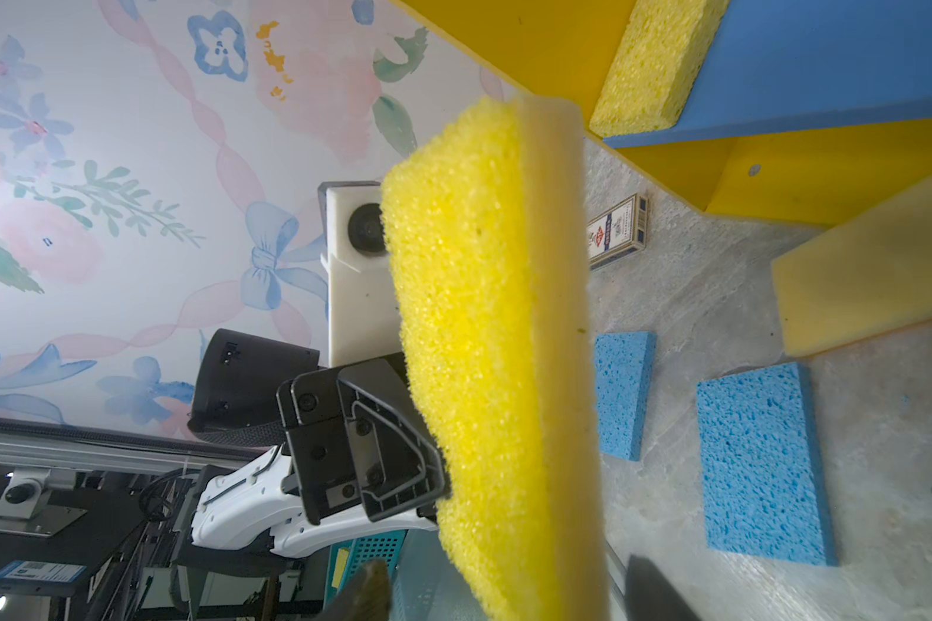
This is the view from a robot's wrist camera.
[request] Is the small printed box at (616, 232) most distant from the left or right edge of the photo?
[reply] left
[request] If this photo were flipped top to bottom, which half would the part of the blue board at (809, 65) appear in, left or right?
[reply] right
